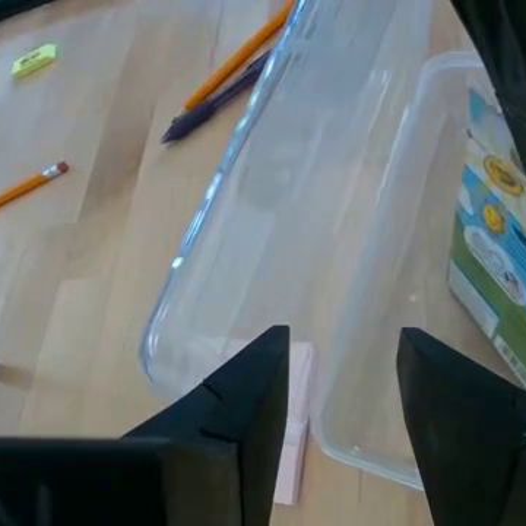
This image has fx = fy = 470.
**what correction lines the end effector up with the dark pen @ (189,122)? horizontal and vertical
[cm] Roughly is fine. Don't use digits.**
Left by ten centimetres and up by four centimetres.

